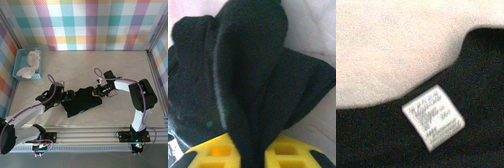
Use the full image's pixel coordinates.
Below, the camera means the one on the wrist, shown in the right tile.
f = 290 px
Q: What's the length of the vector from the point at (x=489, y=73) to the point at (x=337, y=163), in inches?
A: 4.7
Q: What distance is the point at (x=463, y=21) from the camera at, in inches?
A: 8.6
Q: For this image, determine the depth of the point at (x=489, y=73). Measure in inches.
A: 8.2
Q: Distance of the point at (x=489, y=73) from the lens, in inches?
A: 8.2
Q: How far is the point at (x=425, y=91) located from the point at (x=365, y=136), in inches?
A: 1.9
